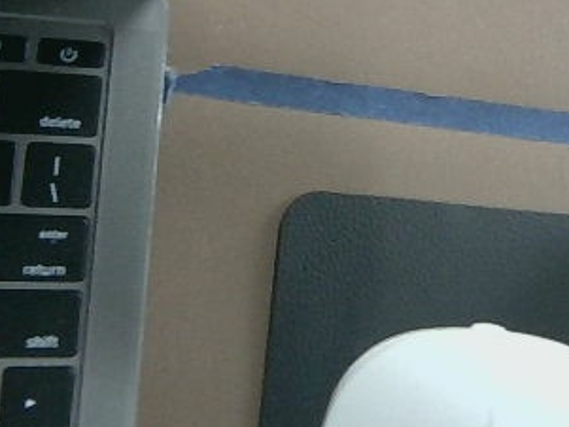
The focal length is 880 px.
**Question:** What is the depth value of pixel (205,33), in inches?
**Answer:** Pixel (205,33) sits about 9.9 inches away.

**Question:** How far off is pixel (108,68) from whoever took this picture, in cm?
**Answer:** The camera is 24.0 centimeters from pixel (108,68).

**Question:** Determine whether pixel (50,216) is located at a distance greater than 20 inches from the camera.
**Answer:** No.

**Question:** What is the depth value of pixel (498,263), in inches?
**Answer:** The depth is 10.1 inches.

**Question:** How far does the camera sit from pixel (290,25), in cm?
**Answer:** Depth: 25.4 centimeters.

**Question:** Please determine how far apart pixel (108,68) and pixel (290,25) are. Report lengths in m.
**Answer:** Looks like 0.053 meters.

